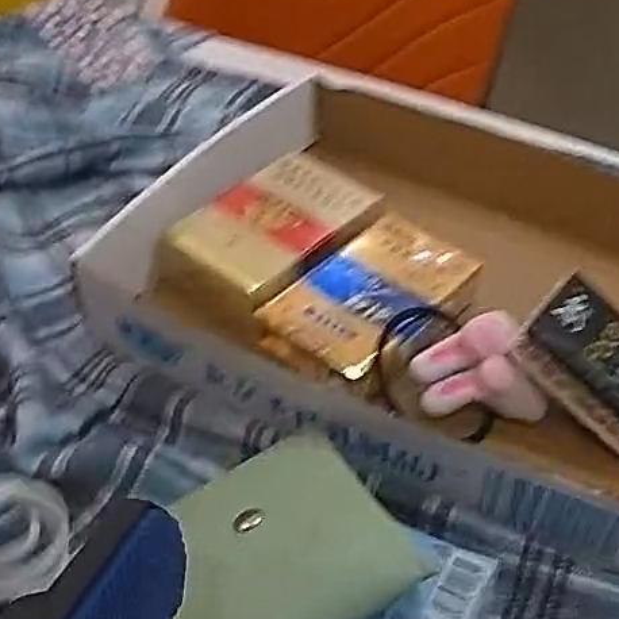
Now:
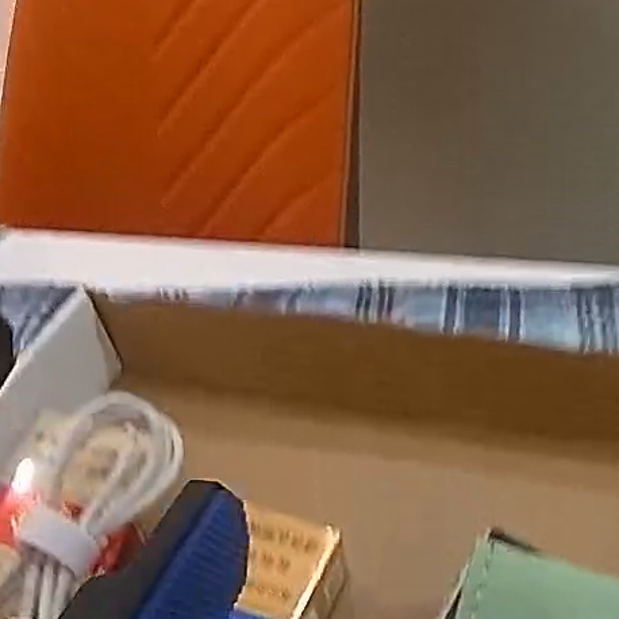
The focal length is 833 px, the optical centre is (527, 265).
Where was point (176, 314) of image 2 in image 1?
[377, 105]
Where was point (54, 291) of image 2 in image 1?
[258, 82]
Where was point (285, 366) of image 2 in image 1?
[447, 160]
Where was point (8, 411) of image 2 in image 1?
[243, 136]
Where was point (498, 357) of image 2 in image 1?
[600, 184]
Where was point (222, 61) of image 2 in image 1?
out of view
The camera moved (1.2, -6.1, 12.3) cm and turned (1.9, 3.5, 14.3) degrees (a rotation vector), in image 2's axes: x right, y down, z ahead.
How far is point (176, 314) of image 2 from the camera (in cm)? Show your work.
In image 1: (377, 105)
Lens distortion: too large to triangulate
Estimated depth ≈ 28.3 cm
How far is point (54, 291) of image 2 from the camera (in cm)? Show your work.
In image 1: (258, 82)
Lens distortion: too large to triangulate
Estimated depth ≈ 34.5 cm
